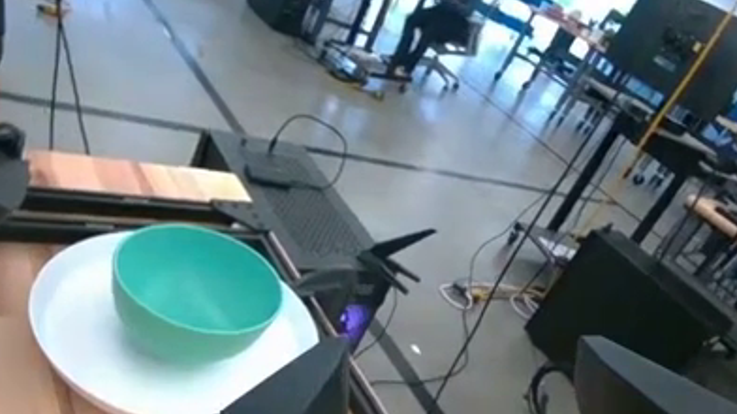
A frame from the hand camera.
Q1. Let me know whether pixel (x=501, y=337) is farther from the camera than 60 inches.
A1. yes

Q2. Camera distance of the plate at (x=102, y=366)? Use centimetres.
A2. Maybe 50.8 centimetres.

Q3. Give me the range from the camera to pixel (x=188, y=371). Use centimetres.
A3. 53.6 centimetres, roughly.

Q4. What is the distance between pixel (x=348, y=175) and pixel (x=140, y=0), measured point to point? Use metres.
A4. Just about 2.215 metres.

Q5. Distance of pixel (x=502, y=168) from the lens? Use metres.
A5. 4.669 metres from the camera.

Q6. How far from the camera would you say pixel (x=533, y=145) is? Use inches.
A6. That's 215.5 inches.

